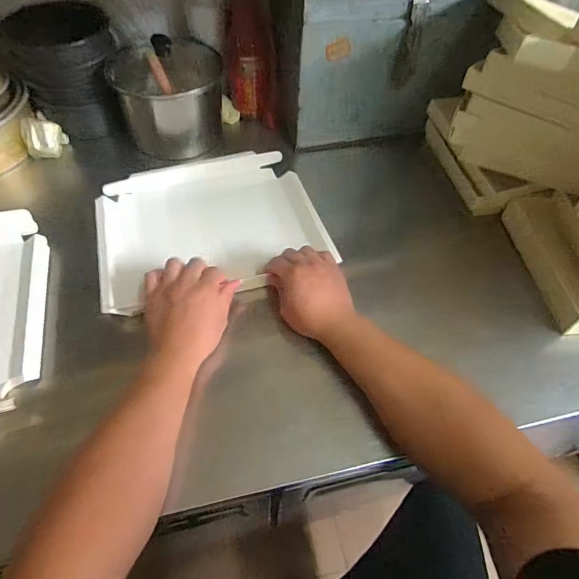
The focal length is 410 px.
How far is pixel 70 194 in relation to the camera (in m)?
0.774

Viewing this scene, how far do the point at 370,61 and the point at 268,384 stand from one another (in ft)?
1.719

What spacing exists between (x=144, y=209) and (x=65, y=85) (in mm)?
279

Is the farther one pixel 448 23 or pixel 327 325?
pixel 448 23

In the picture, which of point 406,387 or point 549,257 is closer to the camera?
point 406,387

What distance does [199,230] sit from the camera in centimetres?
65.4

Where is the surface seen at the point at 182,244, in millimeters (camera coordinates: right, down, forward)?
(-166, -70, 635)

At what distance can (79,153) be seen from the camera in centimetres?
75.4

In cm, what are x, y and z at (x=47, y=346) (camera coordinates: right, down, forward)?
(-30.6, 7.3, 51.6)

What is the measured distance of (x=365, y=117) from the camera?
2.387 feet

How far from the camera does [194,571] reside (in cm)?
100.7

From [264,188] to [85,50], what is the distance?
1.226 ft

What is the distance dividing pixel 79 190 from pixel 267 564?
98.5cm

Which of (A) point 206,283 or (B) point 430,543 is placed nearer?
(A) point 206,283

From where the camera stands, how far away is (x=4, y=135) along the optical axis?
0.683 meters

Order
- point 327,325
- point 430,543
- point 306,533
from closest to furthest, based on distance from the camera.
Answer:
point 327,325 → point 430,543 → point 306,533

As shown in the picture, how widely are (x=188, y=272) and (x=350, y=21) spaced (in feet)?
1.429

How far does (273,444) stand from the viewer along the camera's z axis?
46.4cm

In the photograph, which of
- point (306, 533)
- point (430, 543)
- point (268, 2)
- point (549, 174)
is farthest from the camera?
point (306, 533)

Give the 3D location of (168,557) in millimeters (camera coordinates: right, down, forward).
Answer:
(-294, 650, 993)

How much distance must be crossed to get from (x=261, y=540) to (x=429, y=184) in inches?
37.67

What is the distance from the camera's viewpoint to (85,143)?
0.751 meters

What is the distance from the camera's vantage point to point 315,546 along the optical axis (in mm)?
1042
